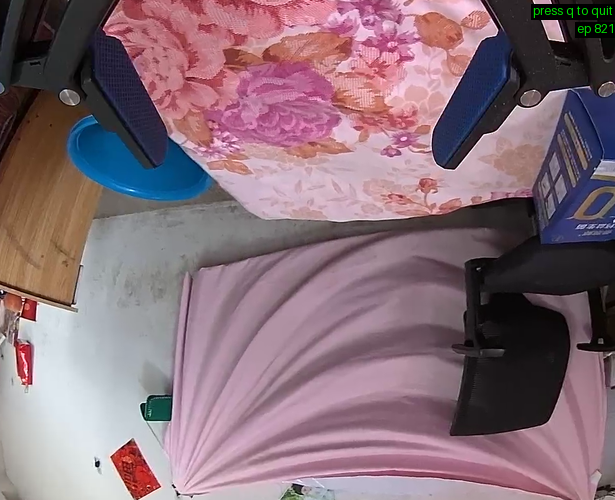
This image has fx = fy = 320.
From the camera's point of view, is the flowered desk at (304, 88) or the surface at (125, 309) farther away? the surface at (125, 309)
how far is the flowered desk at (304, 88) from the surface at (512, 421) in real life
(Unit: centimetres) 115.1 cm
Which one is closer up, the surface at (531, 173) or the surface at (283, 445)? the surface at (531, 173)
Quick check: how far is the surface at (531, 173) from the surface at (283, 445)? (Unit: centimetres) 121.2 cm
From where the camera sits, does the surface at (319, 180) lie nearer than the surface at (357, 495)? yes
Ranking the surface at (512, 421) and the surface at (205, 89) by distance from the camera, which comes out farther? the surface at (512, 421)
